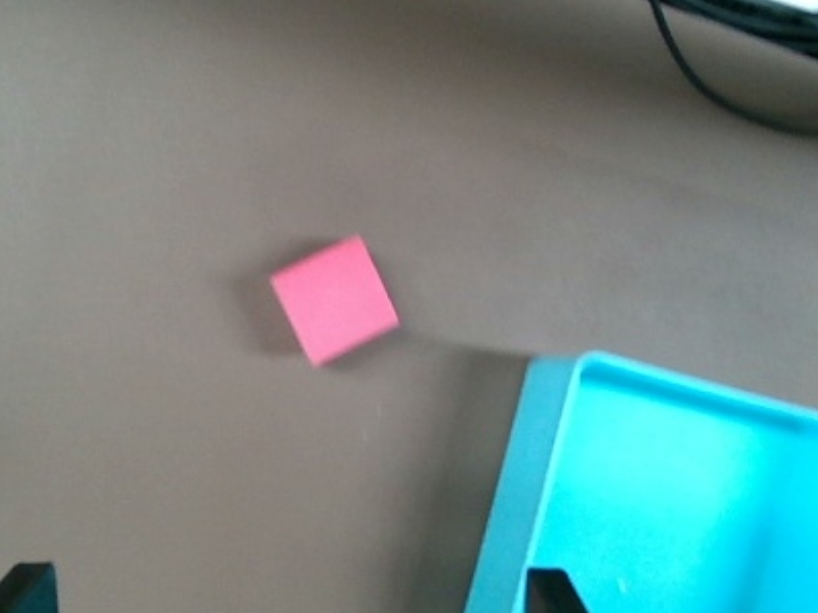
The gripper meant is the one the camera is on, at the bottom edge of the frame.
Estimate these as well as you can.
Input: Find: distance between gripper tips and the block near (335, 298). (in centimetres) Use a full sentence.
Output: The gap from the gripper tips to the block near (335, 298) is around 33.2 cm.
